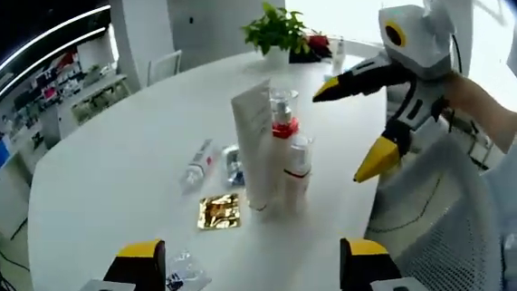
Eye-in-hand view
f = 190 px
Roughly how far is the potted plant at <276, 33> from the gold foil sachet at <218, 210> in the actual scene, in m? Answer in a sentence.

In the real scene, the potted plant at <276, 33> and the gold foil sachet at <218, 210> are separated by 0.887 meters, point to point.

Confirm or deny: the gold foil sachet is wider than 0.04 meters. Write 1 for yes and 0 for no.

1

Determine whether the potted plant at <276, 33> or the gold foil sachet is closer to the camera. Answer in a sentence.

Between the gold foil sachet and the potted plant at <276, 33>, the nearer to the camera turns out to be the gold foil sachet.

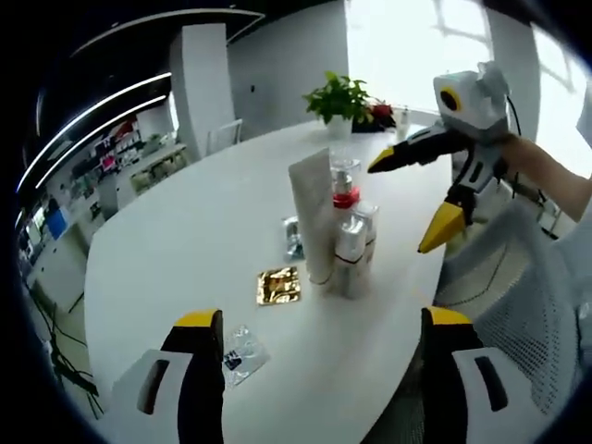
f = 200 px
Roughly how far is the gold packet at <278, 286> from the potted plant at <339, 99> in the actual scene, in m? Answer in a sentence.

In the real scene, the gold packet at <278, 286> and the potted plant at <339, 99> are separated by 0.937 meters, point to point.

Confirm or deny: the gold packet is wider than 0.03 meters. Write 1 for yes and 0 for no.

1

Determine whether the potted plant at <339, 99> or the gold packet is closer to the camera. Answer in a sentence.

Between the gold packet and the potted plant at <339, 99>, the nearer to the camera turns out to be the gold packet.

